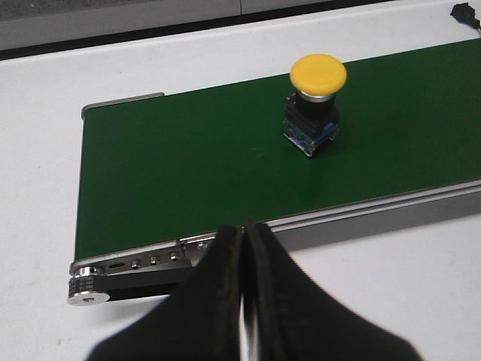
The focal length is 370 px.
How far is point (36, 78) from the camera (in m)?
0.48
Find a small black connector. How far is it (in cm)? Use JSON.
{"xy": [463, 13], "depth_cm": 48.1}
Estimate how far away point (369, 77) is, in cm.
35.4
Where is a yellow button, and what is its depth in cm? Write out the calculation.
Location: (318, 74)
Edge pixels: (290, 75), (346, 75)
Apparent size = 346 - 290 = 56 px
True size ≈ 3.7 cm
Depth = focal length * true size / apparent size = 370 * 3.7 / 56 = 24.4 cm
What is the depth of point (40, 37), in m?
0.50
